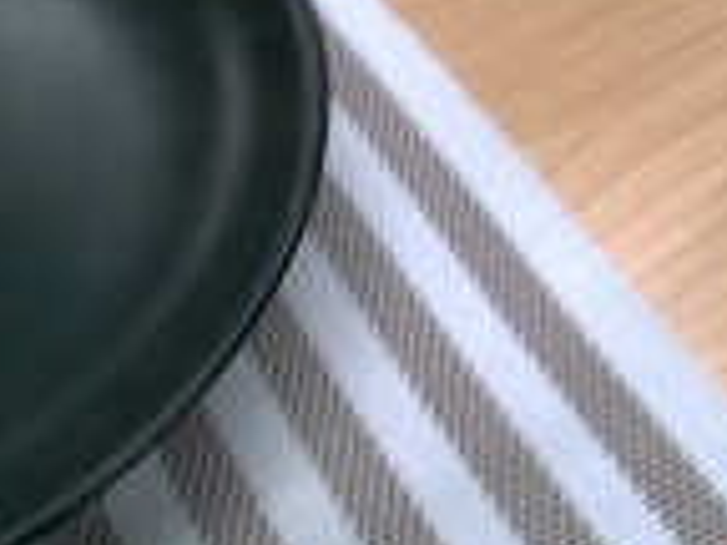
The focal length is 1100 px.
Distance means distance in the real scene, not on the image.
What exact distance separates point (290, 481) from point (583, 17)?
0.443 feet

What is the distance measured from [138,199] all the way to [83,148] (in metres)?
0.02

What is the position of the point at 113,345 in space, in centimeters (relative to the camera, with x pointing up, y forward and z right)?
(-1.2, 18.5, -4.2)

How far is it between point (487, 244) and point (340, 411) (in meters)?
0.05

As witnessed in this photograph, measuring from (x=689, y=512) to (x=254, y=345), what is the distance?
80mm

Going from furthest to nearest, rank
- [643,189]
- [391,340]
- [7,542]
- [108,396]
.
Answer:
[643,189], [391,340], [108,396], [7,542]

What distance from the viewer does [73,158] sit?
8.42 inches

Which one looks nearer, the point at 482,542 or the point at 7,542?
the point at 7,542

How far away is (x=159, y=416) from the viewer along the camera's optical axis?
158mm

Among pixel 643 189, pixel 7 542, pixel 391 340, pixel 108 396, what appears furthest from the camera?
pixel 643 189

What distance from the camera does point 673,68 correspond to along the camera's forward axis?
0.816 feet

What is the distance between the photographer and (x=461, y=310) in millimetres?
207

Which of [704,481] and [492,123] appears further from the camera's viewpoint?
[492,123]

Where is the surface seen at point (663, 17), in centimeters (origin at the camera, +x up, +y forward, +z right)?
(6.1, 25.8, 7.1)

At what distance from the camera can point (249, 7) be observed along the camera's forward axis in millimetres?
221

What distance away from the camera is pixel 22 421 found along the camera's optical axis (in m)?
0.18

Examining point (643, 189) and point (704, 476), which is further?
point (643, 189)

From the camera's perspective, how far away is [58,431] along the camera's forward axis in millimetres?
172

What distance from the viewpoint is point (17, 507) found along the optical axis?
0.15 m

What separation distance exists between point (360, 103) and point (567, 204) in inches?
1.95

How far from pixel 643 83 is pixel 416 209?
6.5cm

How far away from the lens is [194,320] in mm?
178

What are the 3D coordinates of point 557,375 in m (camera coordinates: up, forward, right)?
(-0.018, 0.201, 0.035)
